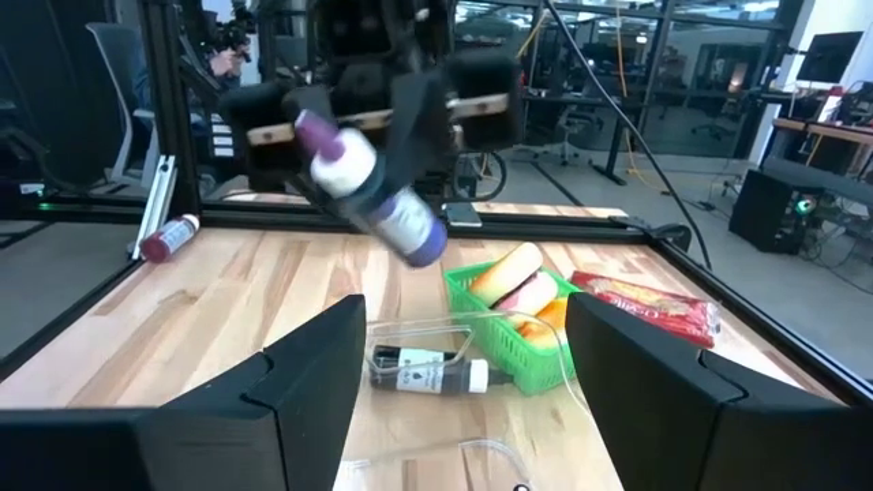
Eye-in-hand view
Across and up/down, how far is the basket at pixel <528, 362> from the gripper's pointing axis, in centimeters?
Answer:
It's 6.8 centimeters right and 17.0 centimeters down in the gripper's frame.
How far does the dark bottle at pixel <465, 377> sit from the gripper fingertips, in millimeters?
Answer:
Close to 272 millimeters.
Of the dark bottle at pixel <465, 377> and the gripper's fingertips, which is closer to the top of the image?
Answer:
The gripper's fingertips are closer to the top edge than the dark bottle at pixel <465, 377>.
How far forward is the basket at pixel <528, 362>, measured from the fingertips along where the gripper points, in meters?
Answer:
It's 0.217 meters.
